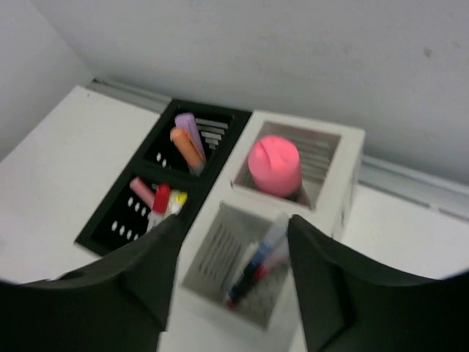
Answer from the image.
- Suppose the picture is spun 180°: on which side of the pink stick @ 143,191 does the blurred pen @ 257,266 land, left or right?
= left
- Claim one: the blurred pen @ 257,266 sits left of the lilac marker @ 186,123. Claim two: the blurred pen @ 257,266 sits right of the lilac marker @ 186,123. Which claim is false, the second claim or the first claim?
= the first claim
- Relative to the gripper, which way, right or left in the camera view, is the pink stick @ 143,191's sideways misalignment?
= left
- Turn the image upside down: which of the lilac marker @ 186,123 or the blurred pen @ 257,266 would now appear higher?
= the blurred pen
